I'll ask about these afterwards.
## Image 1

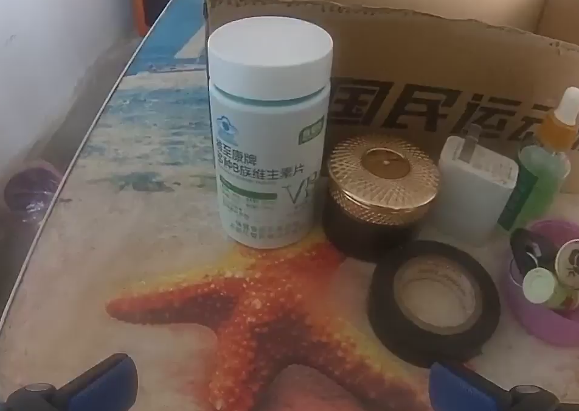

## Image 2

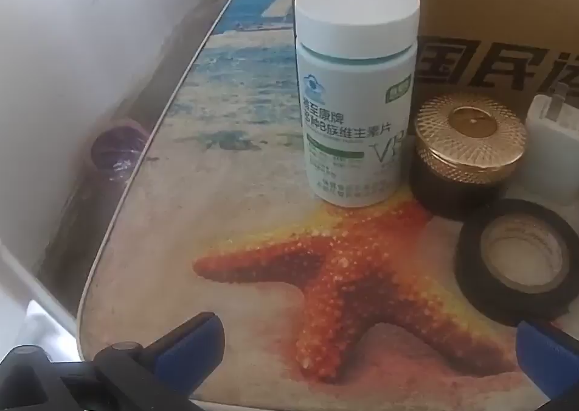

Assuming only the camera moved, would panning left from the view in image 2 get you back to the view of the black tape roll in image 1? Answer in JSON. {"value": "no"}
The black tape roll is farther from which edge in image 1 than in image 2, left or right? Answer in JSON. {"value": "right"}
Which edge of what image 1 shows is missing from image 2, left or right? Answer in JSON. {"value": "right"}
